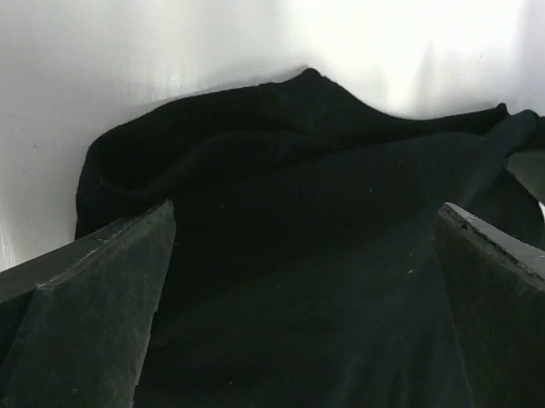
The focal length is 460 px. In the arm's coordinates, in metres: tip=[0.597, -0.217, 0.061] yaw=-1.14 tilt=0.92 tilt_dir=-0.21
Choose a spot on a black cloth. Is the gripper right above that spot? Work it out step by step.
Black cloth: at (308, 181)
Going straight down, the gripper lands at: (249, 195)
Gap right in the image: about 0.027 m
Gap up in the image: about 0.002 m
Image right, in the arm's axes = (cos(yaw), sin(yaw)) = (cos(-1.14), sin(-1.14)) = (0.418, -0.909)
Image up, in the arm's axes = (-sin(yaw), cos(yaw)) = (0.909, 0.418)
Move = gap right * image right + gap up * image up = 0.027 * (0.418, -0.909) + 0.002 * (0.909, 0.418) = (0.013, -0.024) m
Goal = tip + move = (0.597, -0.217) + (0.013, -0.024) = (0.610, -0.241) m
Distance to move = sqrt(0.013^2 + (-0.024)^2) = 0.027 m
Lined up (within 0.02 m)? 0.027 >= 0.02, so no
